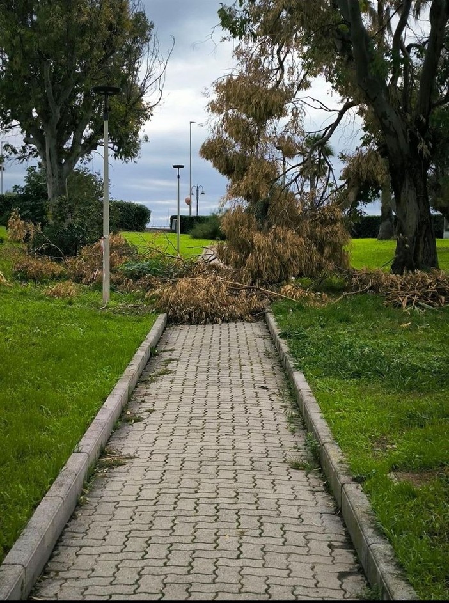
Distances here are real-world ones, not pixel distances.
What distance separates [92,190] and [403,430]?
31.0 m

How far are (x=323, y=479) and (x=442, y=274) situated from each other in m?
11.8

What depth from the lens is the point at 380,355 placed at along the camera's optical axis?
10156mm

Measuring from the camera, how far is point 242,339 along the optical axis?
1330 centimetres

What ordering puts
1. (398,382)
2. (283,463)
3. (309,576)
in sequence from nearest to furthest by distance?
(309,576)
(283,463)
(398,382)

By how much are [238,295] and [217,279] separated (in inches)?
28.5

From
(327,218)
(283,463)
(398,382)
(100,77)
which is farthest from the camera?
(100,77)

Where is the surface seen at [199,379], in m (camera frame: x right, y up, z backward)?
(-0.35, -1.08, -10.02)

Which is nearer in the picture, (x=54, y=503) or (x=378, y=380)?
(x=54, y=503)

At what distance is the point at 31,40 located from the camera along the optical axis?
29922mm

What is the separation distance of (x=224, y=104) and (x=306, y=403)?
13.0 metres

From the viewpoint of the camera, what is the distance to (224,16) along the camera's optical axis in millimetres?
18719

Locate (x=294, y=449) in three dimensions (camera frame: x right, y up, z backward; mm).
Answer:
(671, -1421, -6934)

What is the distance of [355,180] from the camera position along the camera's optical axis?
68.2ft

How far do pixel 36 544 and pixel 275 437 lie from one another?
342cm

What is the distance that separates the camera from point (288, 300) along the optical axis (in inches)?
643

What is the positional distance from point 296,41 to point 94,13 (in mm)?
15186

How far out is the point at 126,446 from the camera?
23.0 feet

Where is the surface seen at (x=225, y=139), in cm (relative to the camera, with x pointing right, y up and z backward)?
(3, 434, -1933)

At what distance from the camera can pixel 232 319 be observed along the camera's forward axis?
15625 millimetres

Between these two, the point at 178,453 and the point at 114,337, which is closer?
the point at 178,453

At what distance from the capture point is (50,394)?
7.89 meters
